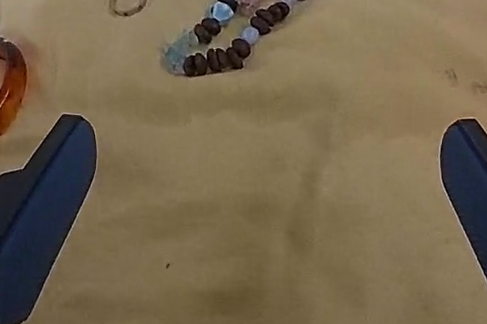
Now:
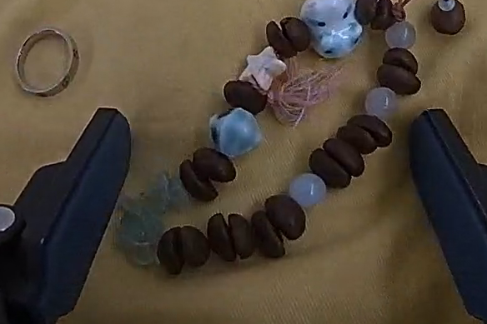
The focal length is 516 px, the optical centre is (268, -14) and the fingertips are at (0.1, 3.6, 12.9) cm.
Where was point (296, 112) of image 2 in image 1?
[249, 5]
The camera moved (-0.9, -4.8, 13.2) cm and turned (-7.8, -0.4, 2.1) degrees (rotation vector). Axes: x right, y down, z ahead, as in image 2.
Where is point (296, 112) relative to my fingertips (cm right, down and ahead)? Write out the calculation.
In image 1: (249, 5)
Lens distortion: small
With the camera's turn undone = (249, 5) rotated by (7.8, 0.4, -2.1) degrees = (252, -65)
Parallax in y = -65 - 112 = -177 px
Pixels from centre = -65 - (-14) = -51 px
Depth = (focal length * move down - pixels from centre * move ahead) / parallax = (516 * (-4.8) - (-51) * 13.2) / (-177) = (-2476.8 - (-673.2)) / (-177) = -1803.6 / (-177) = 10.2 cm
Right of the camera = (x - centre x) * depth / focal length = (296 - 268) * 10.2 / 516 = 0.6 cm
Down from the camera = (y - centre y) * depth / focal length = (112 - (-14)) * 10.2 / 516 = 2.5 cm
From the fingertips = (right, down, depth) - fingertips = (0.6, 2.5, 10.2) - (0.1, 3.6, 12.9) = (0.5, -1.1, -2.7) cm
If I closed now, would that point be between the fingertips? maybe
